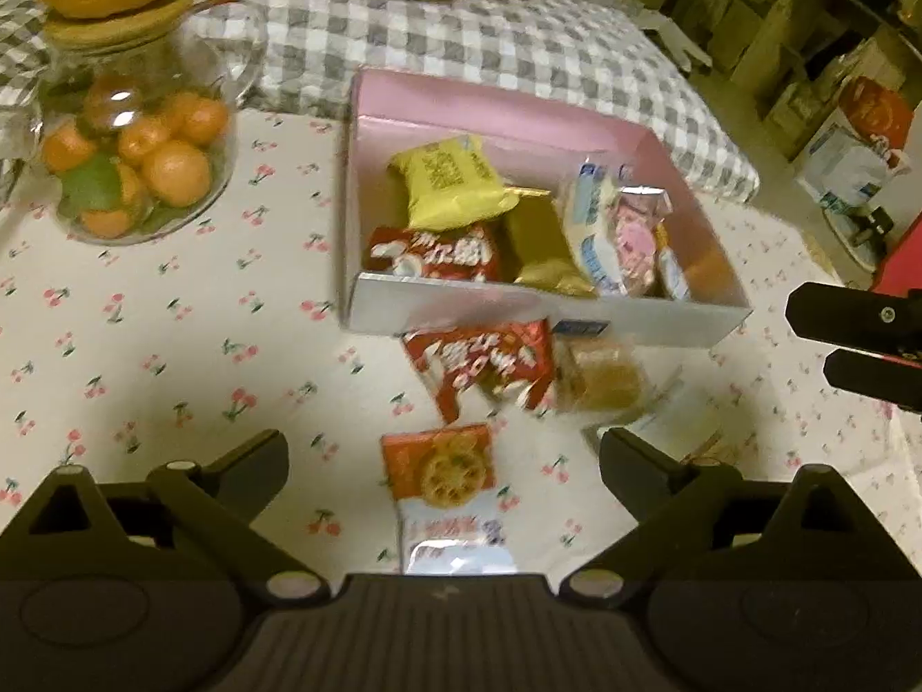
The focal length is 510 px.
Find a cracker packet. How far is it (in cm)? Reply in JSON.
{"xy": [438, 474], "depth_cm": 21.7}
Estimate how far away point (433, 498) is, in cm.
21.0
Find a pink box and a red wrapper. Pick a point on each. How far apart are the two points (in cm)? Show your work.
Pink box: at (537, 140), depth ≈ 39.9 cm
Red wrapper: at (507, 358), depth ≈ 23.2 cm
Gap in the image plane ≈ 17.0 cm
Depth gap = 39.9 − 23.2 = 16.7 cm
Distance = √(gap in the image plane² + depth gap²) = √(17.0² + 16.7²) = 23.8 cm
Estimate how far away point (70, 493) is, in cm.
7.0
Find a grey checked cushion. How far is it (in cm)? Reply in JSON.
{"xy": [542, 43], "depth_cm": 38.8}
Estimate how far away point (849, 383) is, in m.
0.181
